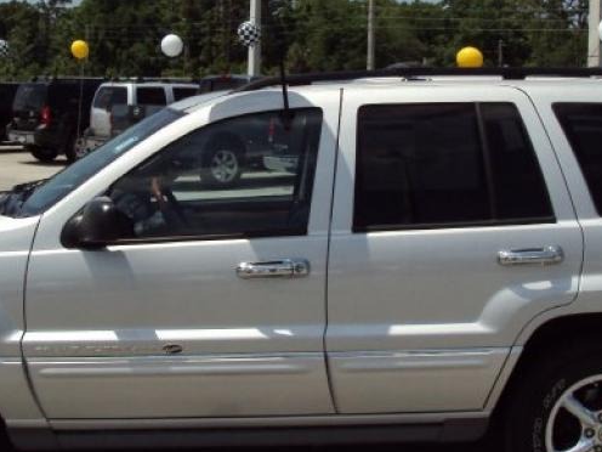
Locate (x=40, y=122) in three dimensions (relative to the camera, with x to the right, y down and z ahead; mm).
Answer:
(-5689, -2266, 22715)

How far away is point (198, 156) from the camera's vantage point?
14.0 ft

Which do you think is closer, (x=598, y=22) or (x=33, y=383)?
(x=33, y=383)

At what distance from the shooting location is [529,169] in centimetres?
428

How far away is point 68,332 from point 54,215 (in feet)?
1.50

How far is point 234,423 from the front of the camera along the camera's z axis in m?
4.22

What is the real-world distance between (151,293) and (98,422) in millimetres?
569

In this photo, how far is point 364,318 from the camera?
414cm

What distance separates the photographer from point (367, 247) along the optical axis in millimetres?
4124

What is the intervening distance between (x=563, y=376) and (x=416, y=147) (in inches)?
42.3

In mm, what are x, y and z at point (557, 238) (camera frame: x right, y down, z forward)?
(1018, 48, 4184)

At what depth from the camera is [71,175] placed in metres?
4.64

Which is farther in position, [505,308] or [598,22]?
[598,22]

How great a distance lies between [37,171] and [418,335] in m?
18.1

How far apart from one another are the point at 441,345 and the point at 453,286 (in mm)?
236

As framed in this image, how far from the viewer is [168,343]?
4.09 metres

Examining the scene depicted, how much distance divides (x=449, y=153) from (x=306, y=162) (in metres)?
0.59

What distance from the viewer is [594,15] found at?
1937 cm

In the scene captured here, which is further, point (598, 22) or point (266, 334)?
point (598, 22)

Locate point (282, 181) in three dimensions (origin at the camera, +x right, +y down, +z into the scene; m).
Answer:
(-0.08, -0.18, 4.26)

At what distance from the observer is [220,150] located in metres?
4.24
